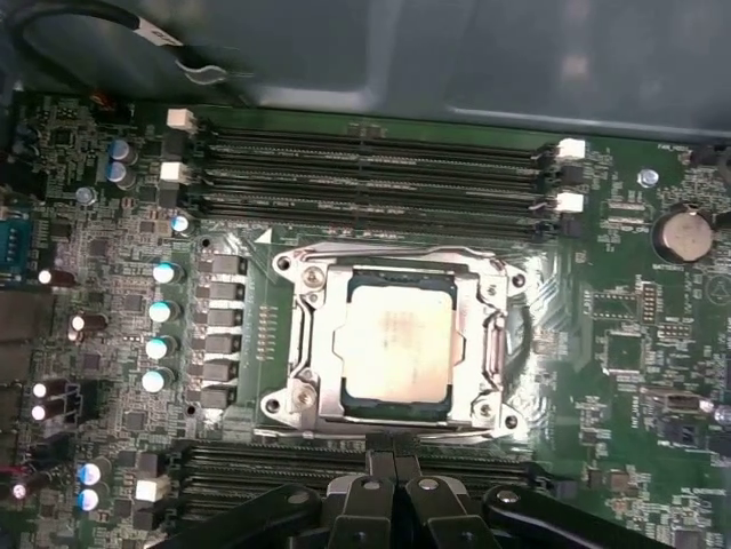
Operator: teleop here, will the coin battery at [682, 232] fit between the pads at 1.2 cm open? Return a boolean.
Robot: false
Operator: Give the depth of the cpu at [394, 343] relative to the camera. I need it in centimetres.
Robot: 17.5
